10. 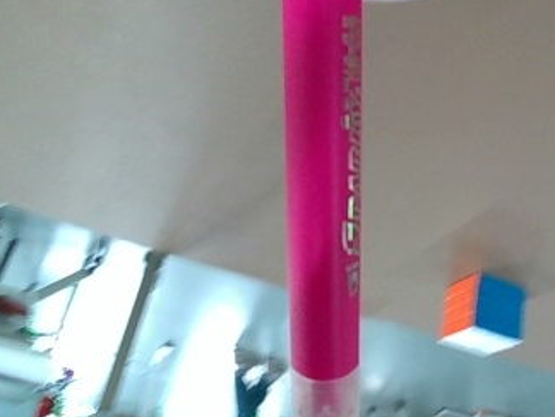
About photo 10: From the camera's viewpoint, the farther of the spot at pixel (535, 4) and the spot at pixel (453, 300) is the spot at pixel (453, 300).
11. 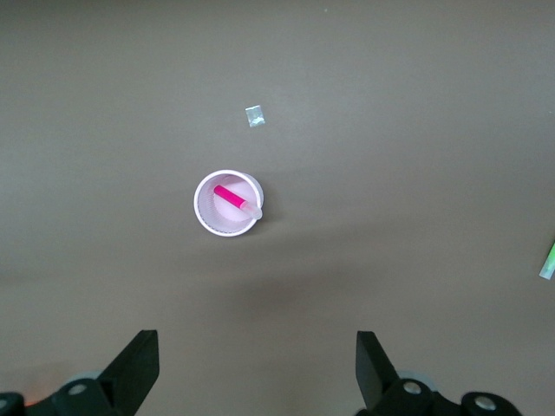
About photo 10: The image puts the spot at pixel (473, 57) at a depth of 15.1 in.
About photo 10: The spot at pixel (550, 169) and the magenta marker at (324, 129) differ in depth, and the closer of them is the magenta marker at (324, 129).
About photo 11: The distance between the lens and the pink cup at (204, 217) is 18.1 in.
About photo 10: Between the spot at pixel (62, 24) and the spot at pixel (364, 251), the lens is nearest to the spot at pixel (62, 24).
